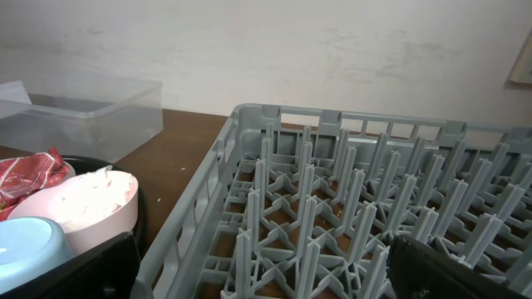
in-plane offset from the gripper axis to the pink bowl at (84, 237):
0.17m to the left and 0.11m down
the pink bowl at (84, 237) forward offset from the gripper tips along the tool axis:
0.12m
